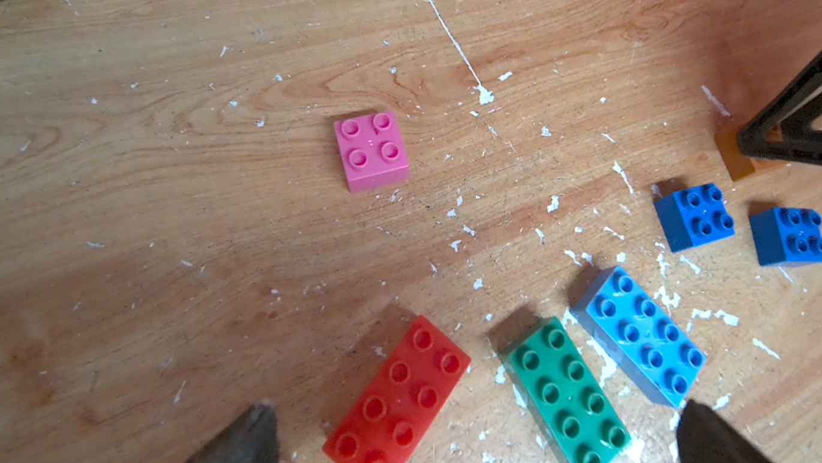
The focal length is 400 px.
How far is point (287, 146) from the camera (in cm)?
21.9
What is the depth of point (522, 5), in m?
0.283
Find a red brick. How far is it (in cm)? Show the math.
Pixel: (398, 409)
Endpoints: (368, 385), (428, 428)
Apparent size = √((428 - 368)² + (428 - 385)²) = 74 px
Physical size ≈ 3.2 cm
Distance from the camera = focal length · physical size / apparent size = 400 · 3.2 / 74 = 17.3 cm
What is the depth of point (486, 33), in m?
0.269
